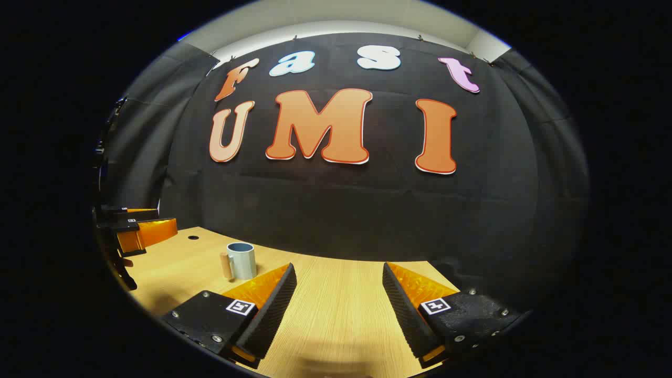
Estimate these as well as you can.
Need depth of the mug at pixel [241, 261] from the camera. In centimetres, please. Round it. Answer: 35 cm
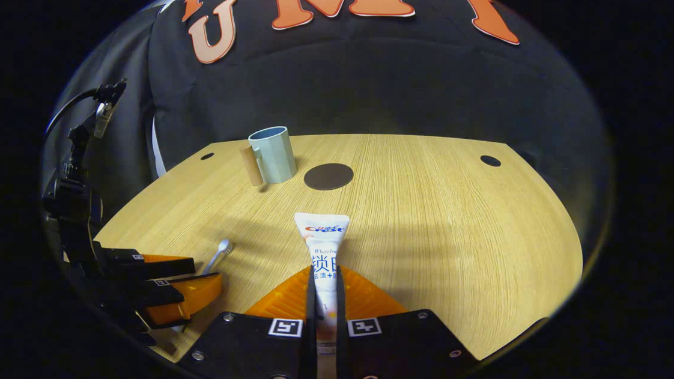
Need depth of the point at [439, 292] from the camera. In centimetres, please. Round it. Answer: 16 cm
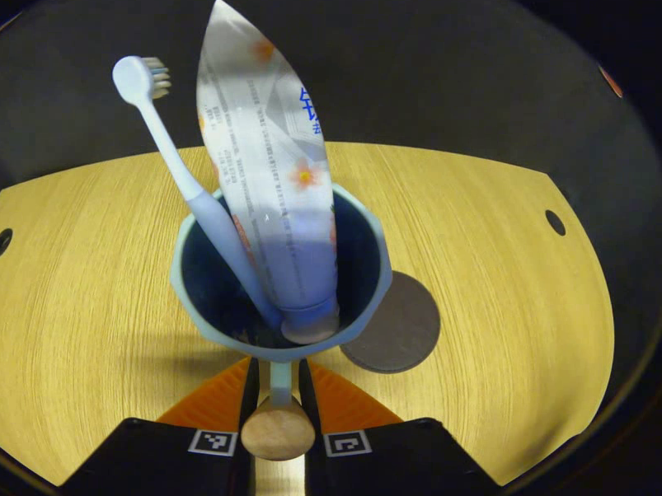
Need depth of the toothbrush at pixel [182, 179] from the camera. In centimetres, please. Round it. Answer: 8 cm
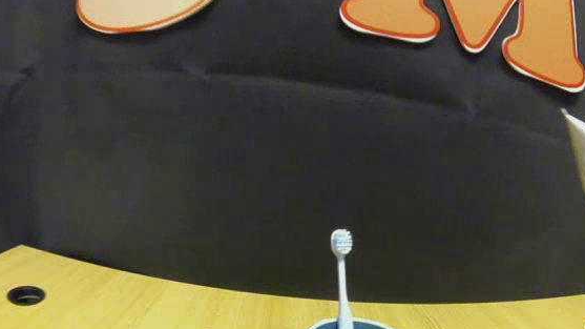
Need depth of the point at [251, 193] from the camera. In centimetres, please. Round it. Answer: 42 cm
